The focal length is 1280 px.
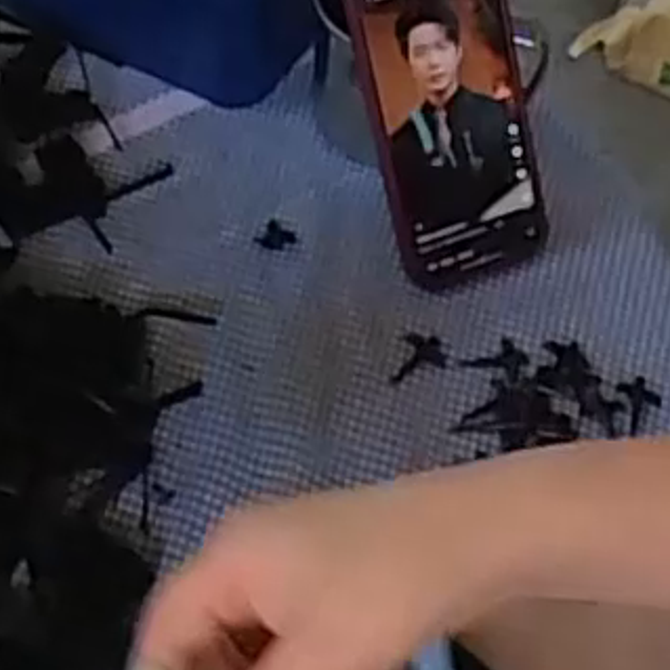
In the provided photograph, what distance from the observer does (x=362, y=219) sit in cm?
65.9

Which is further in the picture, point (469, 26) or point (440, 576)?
point (469, 26)

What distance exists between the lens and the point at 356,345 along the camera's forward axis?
2.020 ft

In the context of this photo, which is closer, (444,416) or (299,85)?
(444,416)

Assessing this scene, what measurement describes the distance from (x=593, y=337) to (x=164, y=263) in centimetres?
21.3

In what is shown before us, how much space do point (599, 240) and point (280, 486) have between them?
0.694ft

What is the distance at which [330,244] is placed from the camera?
2.122ft

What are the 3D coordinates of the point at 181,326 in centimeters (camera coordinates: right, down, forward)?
(-7.3, -0.4, 61.2)

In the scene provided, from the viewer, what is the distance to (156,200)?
662 mm

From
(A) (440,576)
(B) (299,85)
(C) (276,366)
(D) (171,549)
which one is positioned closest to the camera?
(A) (440,576)

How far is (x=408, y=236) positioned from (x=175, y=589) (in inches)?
11.45

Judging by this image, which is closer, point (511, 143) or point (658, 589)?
point (658, 589)

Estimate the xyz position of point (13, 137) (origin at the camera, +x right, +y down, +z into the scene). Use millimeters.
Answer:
(-174, -107, 688)

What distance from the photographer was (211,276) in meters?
0.633

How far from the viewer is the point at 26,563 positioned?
52.9cm

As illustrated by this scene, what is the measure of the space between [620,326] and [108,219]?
262 millimetres

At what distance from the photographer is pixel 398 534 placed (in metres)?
0.353

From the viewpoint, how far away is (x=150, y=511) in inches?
22.04

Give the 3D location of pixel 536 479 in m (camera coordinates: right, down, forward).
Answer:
(0.056, 0.040, 0.356)

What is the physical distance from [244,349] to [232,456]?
2.17 inches

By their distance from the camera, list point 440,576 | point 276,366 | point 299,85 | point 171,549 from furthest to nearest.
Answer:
1. point 299,85
2. point 276,366
3. point 171,549
4. point 440,576

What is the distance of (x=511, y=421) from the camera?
1.944ft

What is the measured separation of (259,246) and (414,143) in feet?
0.323
